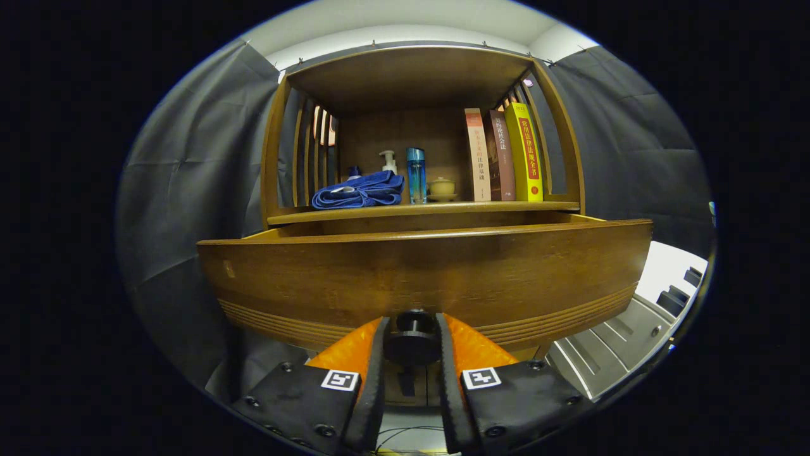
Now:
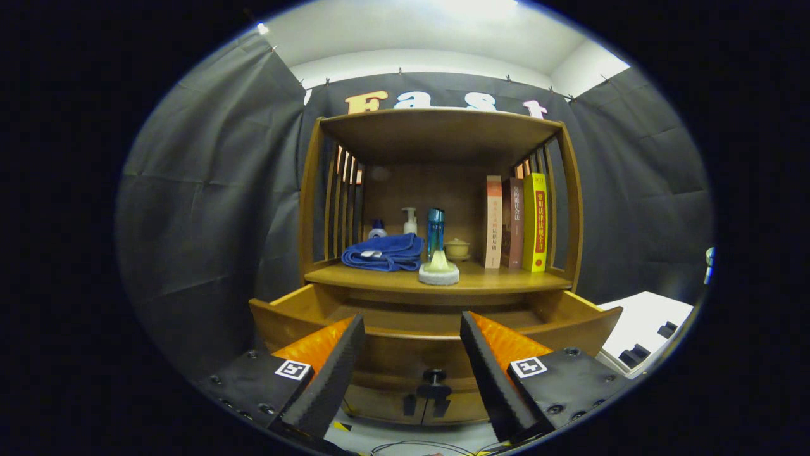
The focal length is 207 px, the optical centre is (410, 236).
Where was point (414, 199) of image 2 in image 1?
[392, 145]
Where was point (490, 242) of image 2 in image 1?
[476, 172]
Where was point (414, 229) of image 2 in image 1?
[392, 170]
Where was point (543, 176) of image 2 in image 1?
[524, 106]
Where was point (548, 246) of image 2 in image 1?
[543, 172]
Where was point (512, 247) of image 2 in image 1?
[502, 177]
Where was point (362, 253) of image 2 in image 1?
[332, 191]
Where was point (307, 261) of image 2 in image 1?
[272, 206]
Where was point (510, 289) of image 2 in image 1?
[505, 206]
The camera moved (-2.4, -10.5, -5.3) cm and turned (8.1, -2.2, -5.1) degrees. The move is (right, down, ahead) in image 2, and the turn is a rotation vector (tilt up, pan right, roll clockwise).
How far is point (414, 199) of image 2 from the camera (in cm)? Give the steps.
Match in image 1: (392, 145)
Lens distortion: too large to triangulate
Depth ≈ 71.2 cm
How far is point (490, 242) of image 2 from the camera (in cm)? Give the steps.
Match in image 1: (476, 172)
Lens distortion: too large to triangulate
Depth ≈ 51.2 cm
